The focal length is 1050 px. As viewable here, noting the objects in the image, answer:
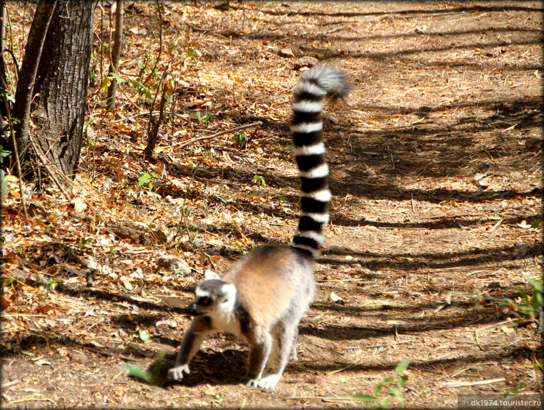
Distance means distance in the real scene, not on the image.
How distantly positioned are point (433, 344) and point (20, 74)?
4066 mm

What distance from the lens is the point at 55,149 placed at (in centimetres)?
978

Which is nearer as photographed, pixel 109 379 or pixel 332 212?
pixel 109 379

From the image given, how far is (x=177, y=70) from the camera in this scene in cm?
1598

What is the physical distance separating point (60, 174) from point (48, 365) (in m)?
3.56

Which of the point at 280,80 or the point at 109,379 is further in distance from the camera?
the point at 280,80

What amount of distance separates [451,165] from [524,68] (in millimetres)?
5103

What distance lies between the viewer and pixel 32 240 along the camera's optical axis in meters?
8.45

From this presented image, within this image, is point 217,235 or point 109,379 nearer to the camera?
point 109,379

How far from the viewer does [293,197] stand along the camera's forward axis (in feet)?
40.7

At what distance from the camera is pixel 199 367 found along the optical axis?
7.37 metres

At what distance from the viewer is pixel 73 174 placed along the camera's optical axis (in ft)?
33.5

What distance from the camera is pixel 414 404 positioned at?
22.0 ft

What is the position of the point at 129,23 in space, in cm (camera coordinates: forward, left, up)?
(1827, 247, 315)

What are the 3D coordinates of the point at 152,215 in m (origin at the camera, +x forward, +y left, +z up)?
(10.24, 1.16, -0.10)

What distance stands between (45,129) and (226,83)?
23.4 feet

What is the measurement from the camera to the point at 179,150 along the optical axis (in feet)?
42.1

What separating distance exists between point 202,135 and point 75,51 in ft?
14.0

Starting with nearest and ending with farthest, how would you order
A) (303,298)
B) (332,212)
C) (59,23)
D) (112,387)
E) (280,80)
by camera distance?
1. (112,387)
2. (303,298)
3. (59,23)
4. (332,212)
5. (280,80)

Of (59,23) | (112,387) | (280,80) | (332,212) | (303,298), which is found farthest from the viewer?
(280,80)

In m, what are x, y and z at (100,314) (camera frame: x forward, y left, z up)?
(7.69, 1.25, -0.80)

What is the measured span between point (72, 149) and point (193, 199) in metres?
1.69

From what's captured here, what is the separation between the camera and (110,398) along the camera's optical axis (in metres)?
6.23
